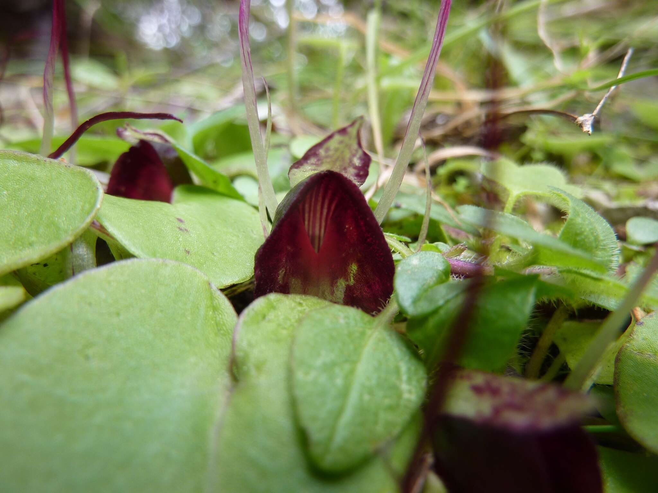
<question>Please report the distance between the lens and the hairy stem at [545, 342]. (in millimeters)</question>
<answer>About 44 millimeters.</answer>
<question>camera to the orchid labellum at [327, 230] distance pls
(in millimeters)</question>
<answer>About 42 millimeters.</answer>
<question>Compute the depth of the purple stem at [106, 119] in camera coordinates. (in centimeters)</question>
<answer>About 4.8 centimeters.</answer>
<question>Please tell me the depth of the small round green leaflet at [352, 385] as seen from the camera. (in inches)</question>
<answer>About 1.2 inches.</answer>
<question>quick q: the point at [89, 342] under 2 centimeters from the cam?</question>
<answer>No.</answer>
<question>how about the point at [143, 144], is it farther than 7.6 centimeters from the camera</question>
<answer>No.</answer>
